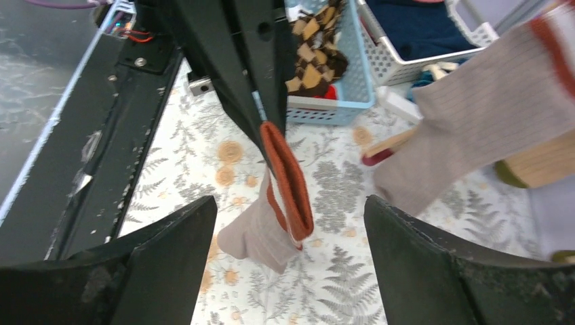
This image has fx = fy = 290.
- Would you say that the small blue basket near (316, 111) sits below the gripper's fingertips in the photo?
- No.
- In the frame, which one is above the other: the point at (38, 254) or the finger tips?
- The finger tips.
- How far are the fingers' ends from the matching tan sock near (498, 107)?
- About 7.1 in.
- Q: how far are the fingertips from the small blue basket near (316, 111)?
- About 13.3 in.
